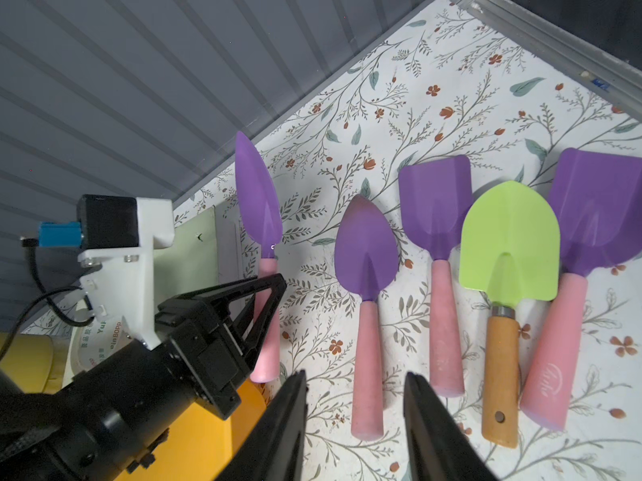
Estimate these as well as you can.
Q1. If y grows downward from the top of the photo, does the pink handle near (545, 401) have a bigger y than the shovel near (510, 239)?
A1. Yes

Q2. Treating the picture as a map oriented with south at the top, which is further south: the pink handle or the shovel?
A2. The shovel

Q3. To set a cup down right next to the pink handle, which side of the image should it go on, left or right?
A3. Right

